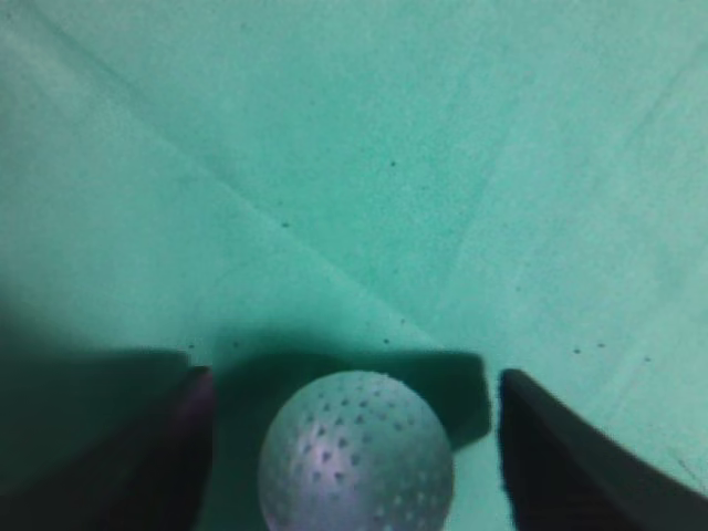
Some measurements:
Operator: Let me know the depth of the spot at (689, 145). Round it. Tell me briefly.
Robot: About 13 cm.
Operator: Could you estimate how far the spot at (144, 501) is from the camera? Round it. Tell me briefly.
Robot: Looks like 8 cm.
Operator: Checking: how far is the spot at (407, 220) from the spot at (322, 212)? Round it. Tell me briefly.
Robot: I'd say 2 cm.
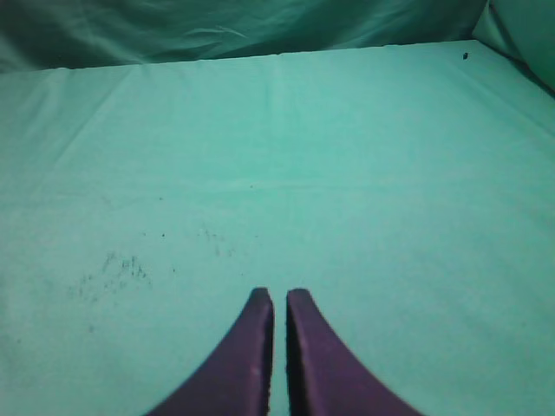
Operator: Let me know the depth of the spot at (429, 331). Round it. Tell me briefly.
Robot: About 26 cm.
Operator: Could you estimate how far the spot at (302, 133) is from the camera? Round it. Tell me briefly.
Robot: Looks like 47 cm.
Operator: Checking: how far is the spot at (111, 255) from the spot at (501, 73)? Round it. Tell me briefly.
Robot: I'd say 50 cm.
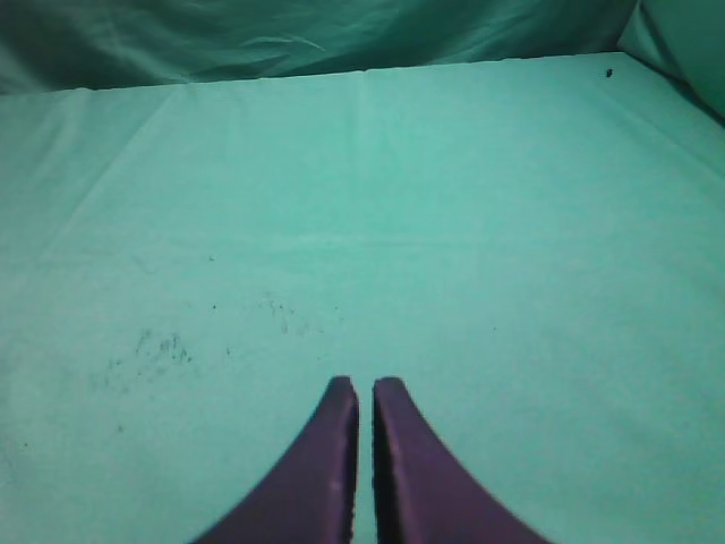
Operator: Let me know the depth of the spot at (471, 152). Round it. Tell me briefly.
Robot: About 49 cm.
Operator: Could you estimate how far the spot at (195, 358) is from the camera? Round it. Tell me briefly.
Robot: Looks like 32 cm.
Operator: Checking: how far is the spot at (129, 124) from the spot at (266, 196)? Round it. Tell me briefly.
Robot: I'd say 25 cm.
